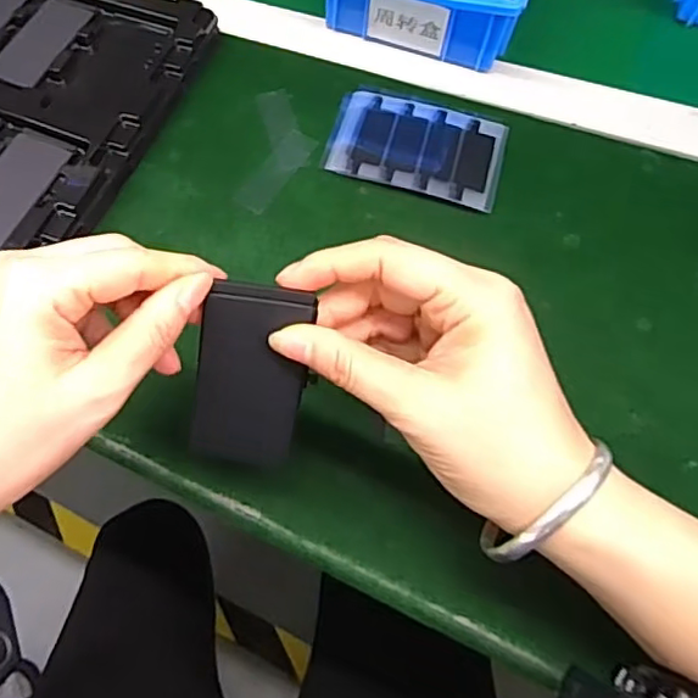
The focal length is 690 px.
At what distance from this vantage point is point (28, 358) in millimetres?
219

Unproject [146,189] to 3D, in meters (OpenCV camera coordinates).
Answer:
(-0.130, -0.102, 0.414)

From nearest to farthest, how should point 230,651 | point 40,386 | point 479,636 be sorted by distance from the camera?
1. point 40,386
2. point 479,636
3. point 230,651

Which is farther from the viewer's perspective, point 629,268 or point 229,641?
point 229,641

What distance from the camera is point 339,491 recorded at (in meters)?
0.360

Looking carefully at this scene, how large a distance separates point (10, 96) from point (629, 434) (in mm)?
411

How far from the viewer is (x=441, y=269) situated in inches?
10.11

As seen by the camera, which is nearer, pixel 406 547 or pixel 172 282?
pixel 172 282

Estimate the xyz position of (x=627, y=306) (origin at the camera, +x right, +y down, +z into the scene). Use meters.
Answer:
(0.143, -0.031, 0.413)

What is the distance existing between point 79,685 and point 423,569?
0.377m

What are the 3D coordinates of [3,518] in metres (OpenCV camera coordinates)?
(-0.525, 0.247, 1.036)

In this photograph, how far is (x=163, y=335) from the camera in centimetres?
24.9

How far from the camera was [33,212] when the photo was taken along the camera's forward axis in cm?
37.1

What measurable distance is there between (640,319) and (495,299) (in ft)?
0.611

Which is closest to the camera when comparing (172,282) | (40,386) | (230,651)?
(40,386)

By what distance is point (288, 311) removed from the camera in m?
0.277

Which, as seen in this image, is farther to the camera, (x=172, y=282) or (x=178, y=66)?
(x=178, y=66)

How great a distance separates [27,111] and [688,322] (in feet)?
1.342

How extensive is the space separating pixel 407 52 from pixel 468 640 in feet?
1.148

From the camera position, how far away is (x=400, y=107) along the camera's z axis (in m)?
0.447

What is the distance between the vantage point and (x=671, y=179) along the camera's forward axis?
0.451 metres

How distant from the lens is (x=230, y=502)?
35.0 cm

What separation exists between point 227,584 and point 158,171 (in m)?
0.758
